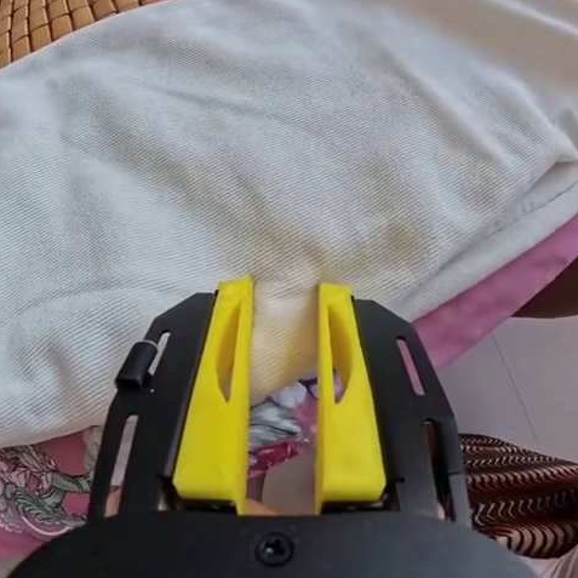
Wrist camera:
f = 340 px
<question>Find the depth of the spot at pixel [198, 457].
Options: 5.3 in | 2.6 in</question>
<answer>2.6 in</answer>
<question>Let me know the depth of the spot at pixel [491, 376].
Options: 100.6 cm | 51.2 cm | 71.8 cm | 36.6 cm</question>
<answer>71.8 cm</answer>
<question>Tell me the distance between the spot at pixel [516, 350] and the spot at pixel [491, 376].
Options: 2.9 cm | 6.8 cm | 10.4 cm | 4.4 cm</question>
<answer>10.4 cm</answer>
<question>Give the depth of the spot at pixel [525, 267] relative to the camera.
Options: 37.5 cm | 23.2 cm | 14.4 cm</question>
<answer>23.2 cm</answer>
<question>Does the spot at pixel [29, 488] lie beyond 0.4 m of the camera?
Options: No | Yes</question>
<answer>No</answer>
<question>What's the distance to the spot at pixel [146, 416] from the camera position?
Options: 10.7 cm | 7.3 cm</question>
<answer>7.3 cm</answer>
